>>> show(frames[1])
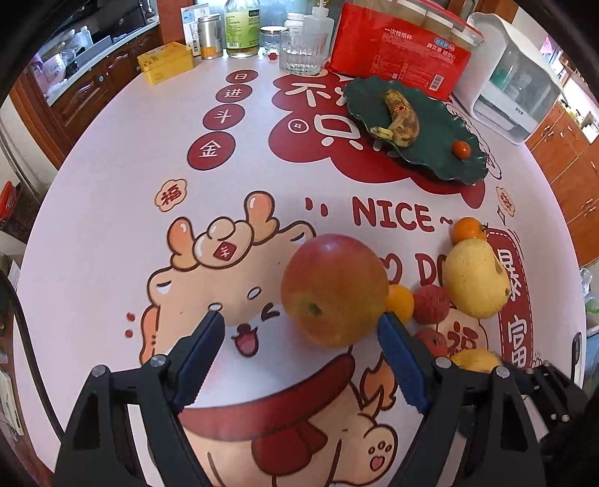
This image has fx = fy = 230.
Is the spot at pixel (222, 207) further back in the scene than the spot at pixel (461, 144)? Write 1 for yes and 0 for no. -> 0
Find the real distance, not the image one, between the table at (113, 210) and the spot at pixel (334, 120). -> 28.6 centimetres
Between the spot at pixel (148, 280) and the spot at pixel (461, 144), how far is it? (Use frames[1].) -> 41.3 centimetres
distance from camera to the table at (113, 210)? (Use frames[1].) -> 18.5 centimetres
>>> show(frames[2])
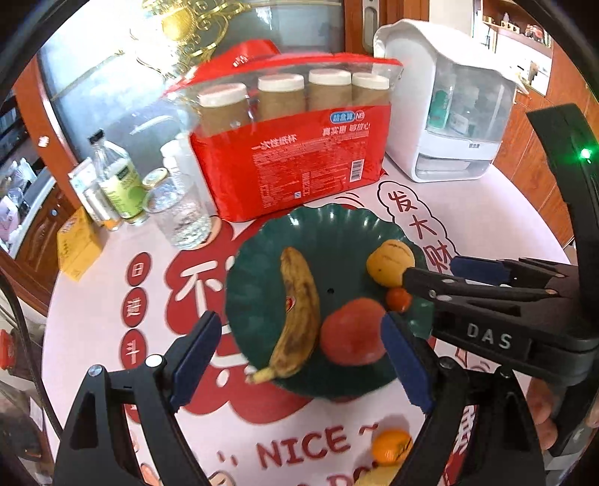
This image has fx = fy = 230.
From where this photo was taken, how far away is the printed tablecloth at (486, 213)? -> 32.7 centimetres
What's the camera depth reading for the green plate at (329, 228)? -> 30.0 centimetres
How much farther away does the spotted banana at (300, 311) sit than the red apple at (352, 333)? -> 3.3 centimetres
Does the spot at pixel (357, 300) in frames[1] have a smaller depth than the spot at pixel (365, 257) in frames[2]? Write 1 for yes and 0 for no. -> 1
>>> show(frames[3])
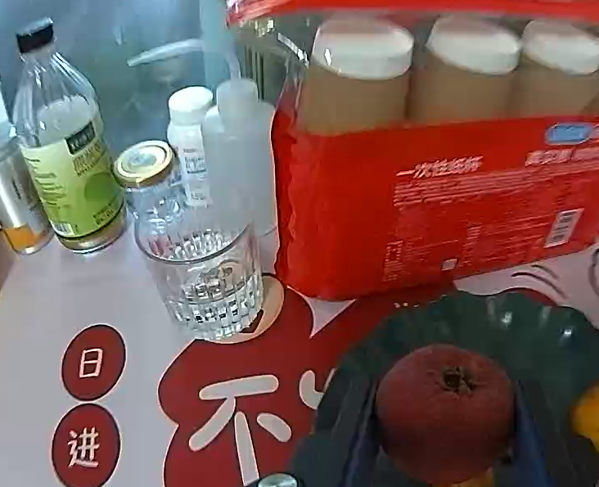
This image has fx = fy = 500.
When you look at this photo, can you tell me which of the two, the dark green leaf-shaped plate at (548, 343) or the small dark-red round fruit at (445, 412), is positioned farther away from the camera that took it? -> The dark green leaf-shaped plate
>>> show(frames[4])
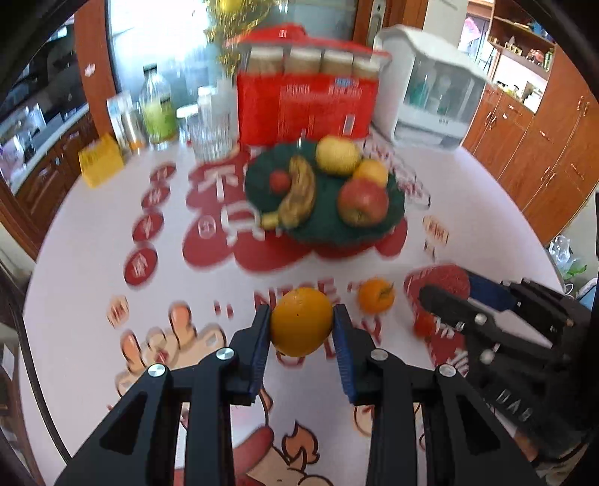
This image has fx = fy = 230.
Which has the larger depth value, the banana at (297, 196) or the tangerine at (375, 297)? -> The banana
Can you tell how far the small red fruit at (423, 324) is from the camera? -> 21.4 centimetres
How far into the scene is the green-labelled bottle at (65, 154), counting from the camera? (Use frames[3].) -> 35.6 centimetres
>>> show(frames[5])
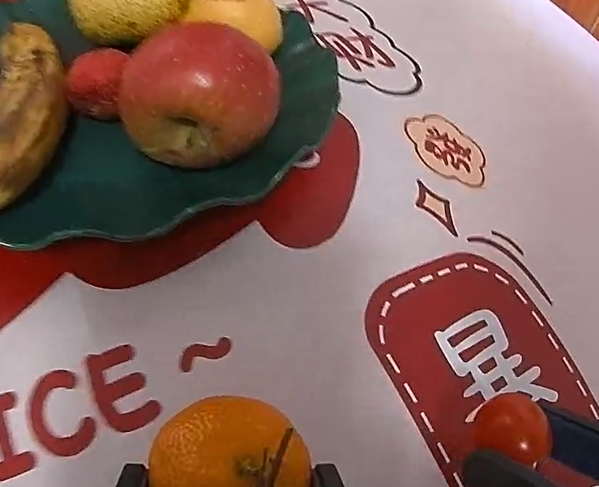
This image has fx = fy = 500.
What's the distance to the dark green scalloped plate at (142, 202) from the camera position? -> 19.5 centimetres
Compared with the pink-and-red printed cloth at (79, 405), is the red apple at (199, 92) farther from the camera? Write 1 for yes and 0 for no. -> 1
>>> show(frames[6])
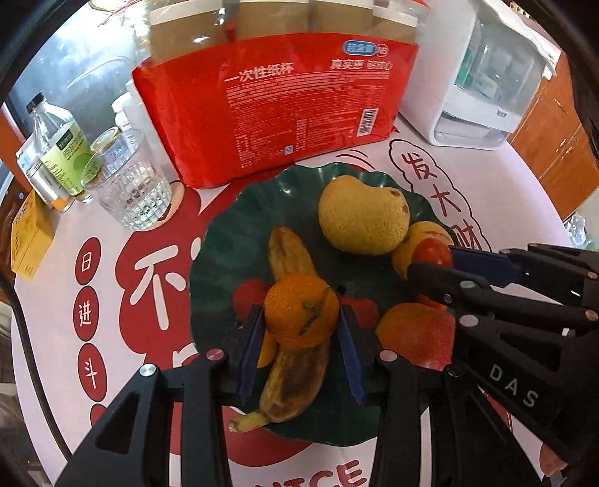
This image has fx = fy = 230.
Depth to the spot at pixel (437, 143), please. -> 27.4 centimetres
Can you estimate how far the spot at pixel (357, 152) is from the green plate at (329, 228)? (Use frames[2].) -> 12.2 centimetres
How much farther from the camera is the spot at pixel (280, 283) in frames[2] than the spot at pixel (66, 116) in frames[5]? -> 6.2 centimetres
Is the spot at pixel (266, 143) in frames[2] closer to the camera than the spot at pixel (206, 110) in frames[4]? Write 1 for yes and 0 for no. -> 1
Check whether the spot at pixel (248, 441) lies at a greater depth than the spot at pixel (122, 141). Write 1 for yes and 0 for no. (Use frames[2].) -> 0
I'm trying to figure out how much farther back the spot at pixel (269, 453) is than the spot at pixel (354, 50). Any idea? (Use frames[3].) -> 4.9 centimetres
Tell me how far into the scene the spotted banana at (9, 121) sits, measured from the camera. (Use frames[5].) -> 17.2 centimetres
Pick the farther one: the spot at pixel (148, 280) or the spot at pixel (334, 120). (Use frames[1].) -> The spot at pixel (334, 120)
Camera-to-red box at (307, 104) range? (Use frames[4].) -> 34.8 centimetres
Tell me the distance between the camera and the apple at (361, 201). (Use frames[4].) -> 25.9 centimetres
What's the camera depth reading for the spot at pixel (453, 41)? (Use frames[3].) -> 25.9 centimetres
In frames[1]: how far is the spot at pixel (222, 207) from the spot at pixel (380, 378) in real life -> 19.7 centimetres
